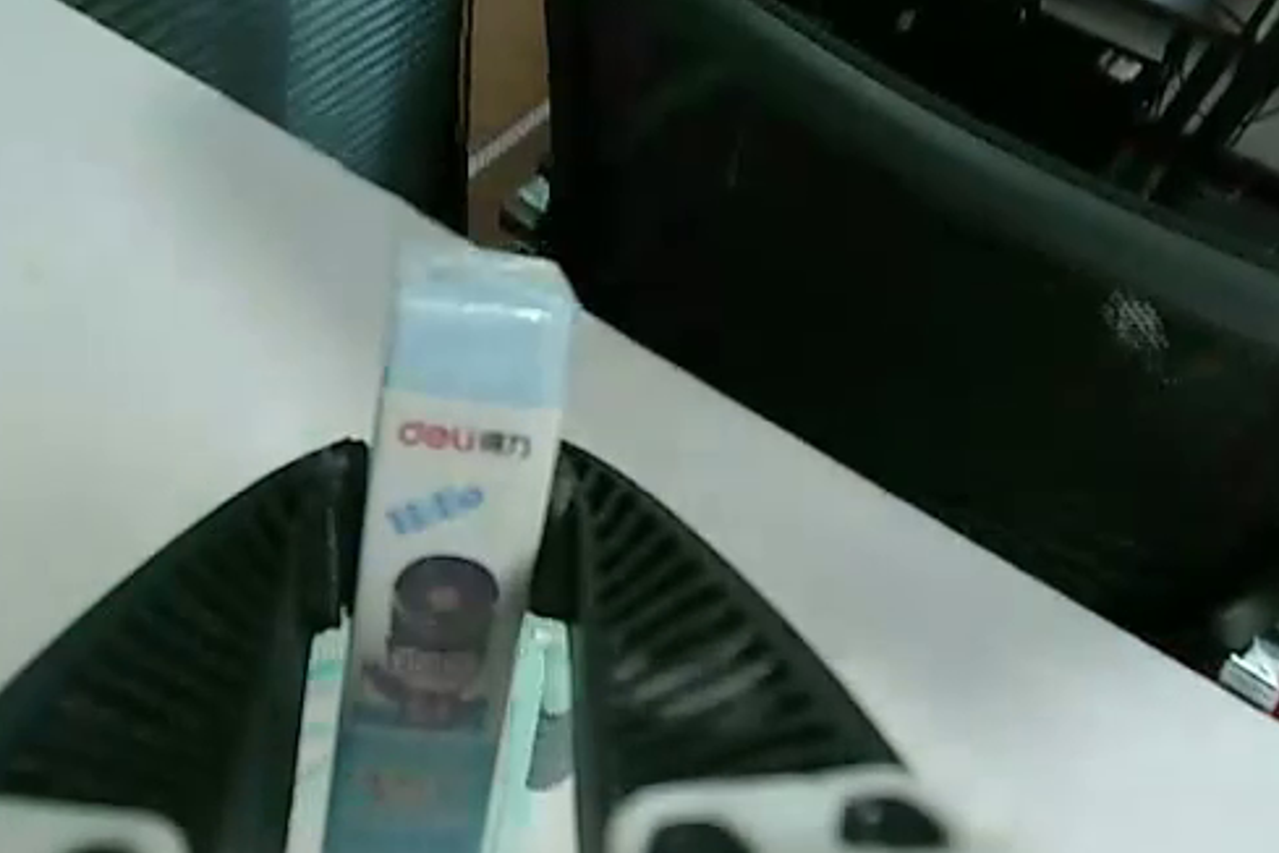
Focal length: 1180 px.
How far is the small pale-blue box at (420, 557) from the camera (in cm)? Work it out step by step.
Real size ≈ 1.8 cm
Edge pixels: (361, 548), (528, 575)
Size in the image = √((528 - 361)² + (575 - 548)²) = 169 px
Distance from the camera = focal length · real size / size in the image = 1180 · 1.8 / 169 = 12.6 cm
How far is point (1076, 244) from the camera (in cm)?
44.7
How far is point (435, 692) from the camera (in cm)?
12.9
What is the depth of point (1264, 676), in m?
0.598
